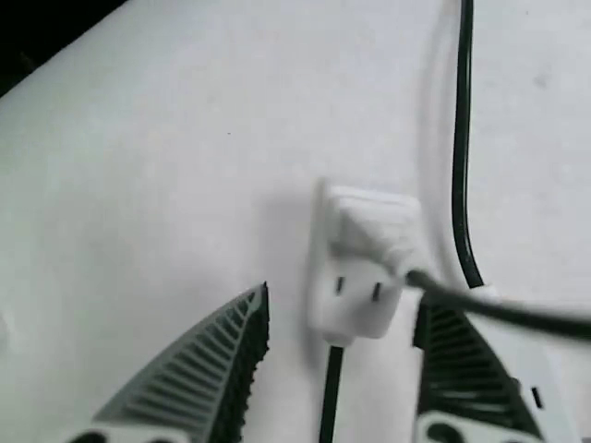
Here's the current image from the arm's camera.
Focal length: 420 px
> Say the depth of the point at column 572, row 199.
0.153 m
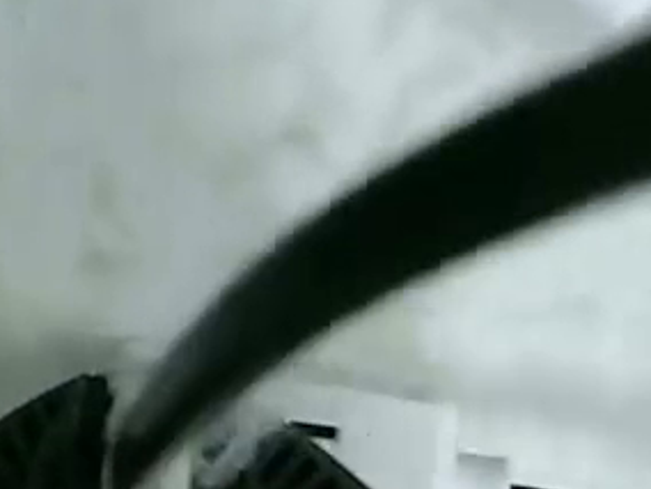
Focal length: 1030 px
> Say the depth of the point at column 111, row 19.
0.153 m
